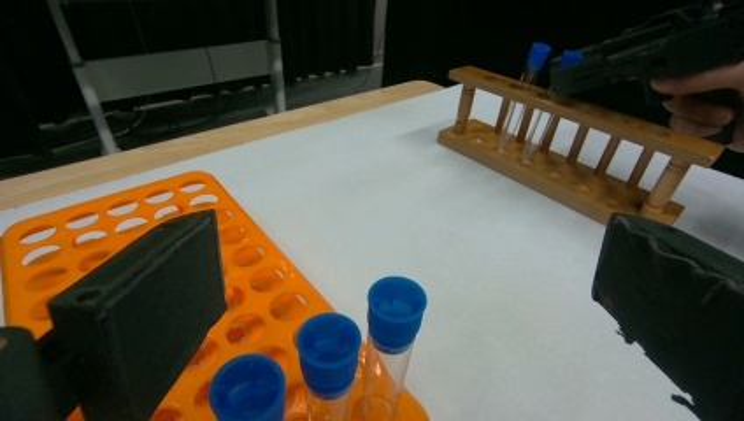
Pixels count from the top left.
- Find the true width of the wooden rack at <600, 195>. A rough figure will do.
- 9 cm
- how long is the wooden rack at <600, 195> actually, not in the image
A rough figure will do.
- 21 cm
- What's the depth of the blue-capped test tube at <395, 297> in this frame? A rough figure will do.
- 11 cm
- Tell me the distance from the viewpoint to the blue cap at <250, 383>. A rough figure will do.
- 9 cm
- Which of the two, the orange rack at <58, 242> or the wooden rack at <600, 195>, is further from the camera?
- the wooden rack
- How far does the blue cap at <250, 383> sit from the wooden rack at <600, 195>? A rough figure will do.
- 36 cm
